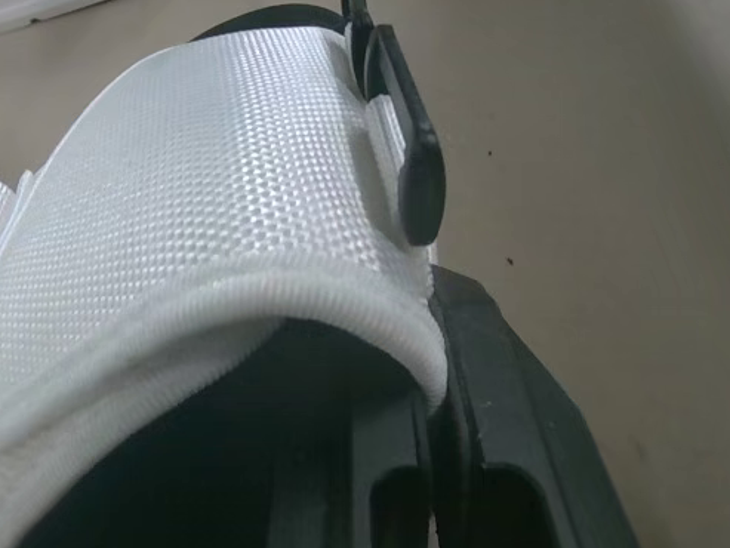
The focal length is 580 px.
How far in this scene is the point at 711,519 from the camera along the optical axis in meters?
0.094

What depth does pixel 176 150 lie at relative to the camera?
84 millimetres

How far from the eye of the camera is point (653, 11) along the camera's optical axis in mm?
163

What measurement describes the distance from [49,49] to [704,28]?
0.245 meters

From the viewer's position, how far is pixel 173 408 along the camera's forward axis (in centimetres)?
6.6

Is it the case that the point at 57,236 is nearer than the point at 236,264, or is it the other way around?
the point at 236,264

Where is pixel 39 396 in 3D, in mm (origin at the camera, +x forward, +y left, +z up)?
(63, 36, -13)

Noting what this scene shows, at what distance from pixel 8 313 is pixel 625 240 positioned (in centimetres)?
11.6

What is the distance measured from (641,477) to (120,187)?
97 mm

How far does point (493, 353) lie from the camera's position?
6.8 cm

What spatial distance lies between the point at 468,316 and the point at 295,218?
26mm

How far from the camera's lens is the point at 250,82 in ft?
0.309

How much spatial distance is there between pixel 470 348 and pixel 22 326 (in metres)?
0.059

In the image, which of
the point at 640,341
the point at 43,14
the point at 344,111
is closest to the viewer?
the point at 344,111

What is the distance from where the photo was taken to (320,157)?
0.073m

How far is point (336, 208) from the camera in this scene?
6.5 centimetres

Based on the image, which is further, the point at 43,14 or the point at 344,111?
the point at 43,14

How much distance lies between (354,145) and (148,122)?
4.2 centimetres

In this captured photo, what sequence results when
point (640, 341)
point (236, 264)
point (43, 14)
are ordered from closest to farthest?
point (236, 264) → point (640, 341) → point (43, 14)

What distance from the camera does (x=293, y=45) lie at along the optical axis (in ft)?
0.347

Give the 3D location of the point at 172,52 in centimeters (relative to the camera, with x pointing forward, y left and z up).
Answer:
(12.2, 4.1, 4.7)

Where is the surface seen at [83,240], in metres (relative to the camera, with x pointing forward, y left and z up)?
(0.081, 0.040, 0.005)

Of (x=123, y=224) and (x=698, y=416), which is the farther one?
(x=698, y=416)
